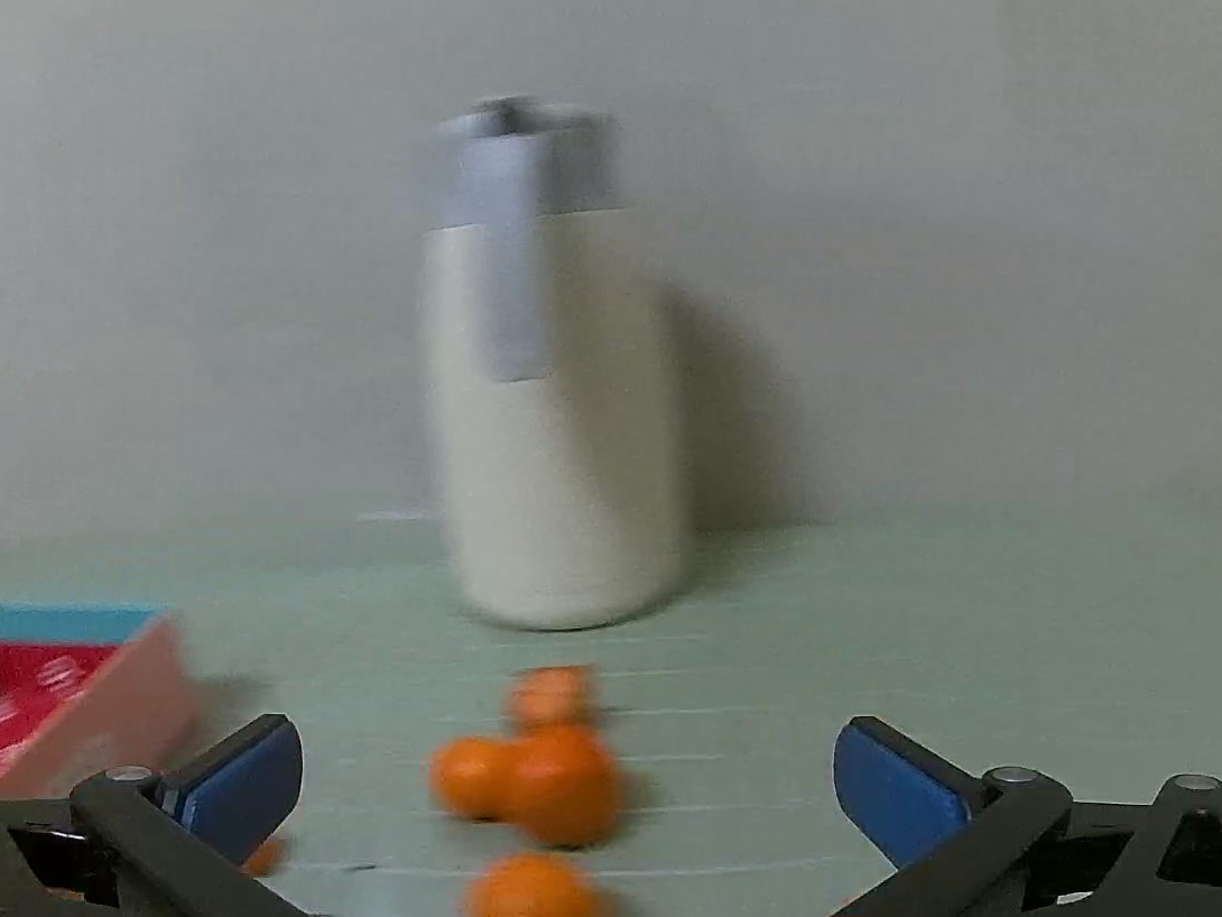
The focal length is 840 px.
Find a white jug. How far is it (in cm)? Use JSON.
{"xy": [544, 336], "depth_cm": 34.2}
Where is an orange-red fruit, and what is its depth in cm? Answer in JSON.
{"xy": [530, 904], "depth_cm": 21.0}
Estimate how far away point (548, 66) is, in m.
0.48
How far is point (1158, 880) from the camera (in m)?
0.06
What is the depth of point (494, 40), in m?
0.48
